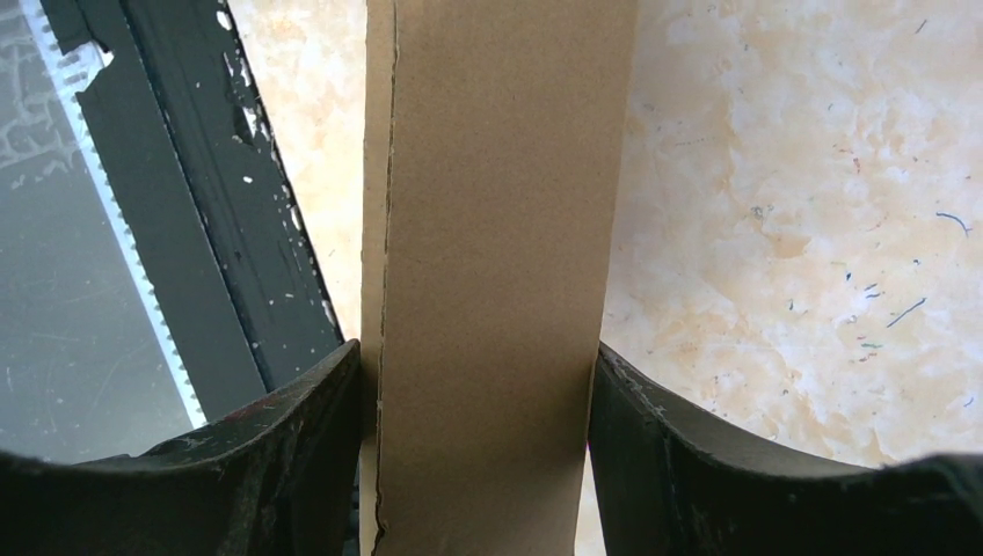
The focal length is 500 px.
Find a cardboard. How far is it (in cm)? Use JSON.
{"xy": [500, 74], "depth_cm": 10.1}
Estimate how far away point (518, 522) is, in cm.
12.3
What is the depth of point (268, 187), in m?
0.32
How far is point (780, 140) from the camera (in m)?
0.27
